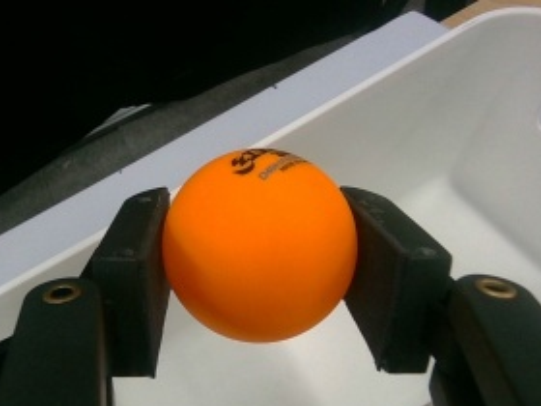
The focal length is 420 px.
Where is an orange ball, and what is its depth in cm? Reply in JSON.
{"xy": [259, 242], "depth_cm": 8.1}
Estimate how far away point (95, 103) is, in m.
1.07
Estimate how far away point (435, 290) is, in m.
0.08
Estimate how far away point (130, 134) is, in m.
1.24
